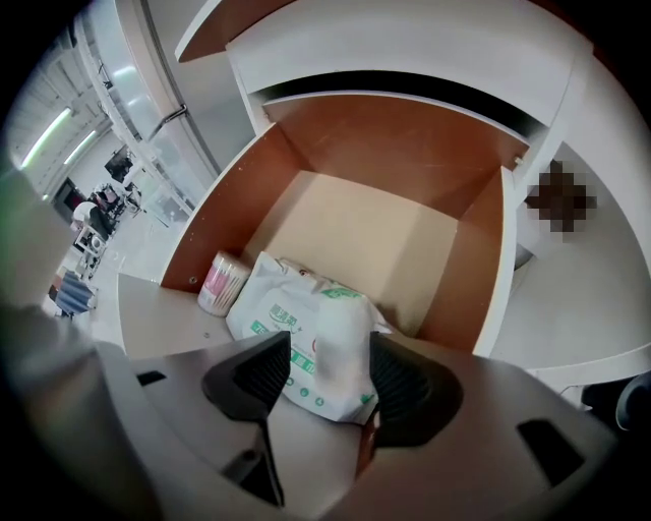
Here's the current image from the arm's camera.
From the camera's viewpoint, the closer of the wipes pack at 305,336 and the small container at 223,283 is the wipes pack.
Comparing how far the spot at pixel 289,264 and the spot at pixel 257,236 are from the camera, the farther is the spot at pixel 257,236.
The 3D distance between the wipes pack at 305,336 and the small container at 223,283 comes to 12.9 centimetres.
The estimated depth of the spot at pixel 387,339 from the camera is 8.2 centimetres.
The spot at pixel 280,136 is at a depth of 19.0 centimetres.
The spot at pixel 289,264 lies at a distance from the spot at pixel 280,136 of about 19.1 centimetres.
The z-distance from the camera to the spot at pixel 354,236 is 19.6 centimetres.
